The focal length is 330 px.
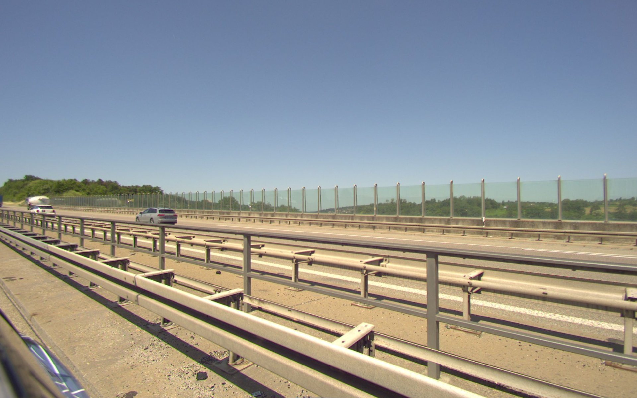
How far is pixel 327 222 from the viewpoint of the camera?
28.0m

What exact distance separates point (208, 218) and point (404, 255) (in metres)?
33.1

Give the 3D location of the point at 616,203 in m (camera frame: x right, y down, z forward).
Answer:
(15.72, 0.28, 17.17)

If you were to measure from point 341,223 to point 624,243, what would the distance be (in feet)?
55.6

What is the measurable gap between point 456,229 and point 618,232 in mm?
7573

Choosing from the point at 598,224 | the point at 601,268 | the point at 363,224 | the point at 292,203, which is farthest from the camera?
the point at 292,203

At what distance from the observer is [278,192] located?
34.5m

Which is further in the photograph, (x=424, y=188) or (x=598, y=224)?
(x=424, y=188)

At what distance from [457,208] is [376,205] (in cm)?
619

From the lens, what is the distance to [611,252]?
13874 mm

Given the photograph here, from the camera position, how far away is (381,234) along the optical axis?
2397cm

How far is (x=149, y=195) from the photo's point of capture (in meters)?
55.8

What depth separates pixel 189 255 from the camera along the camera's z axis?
10139 mm

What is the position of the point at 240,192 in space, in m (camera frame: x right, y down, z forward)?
(-8.45, -0.66, 38.34)

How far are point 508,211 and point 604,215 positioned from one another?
447 centimetres

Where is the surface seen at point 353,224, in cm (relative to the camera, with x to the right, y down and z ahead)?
(313, 207, 2627)

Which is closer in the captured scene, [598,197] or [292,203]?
[598,197]

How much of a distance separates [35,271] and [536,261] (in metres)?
13.3

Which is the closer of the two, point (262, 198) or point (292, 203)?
point (292, 203)

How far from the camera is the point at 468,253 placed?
1245 centimetres

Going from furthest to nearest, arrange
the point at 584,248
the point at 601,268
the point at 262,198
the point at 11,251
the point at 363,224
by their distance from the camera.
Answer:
the point at 262,198 → the point at 363,224 → the point at 584,248 → the point at 11,251 → the point at 601,268

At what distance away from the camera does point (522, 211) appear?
19.8 m

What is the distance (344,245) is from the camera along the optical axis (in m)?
14.4
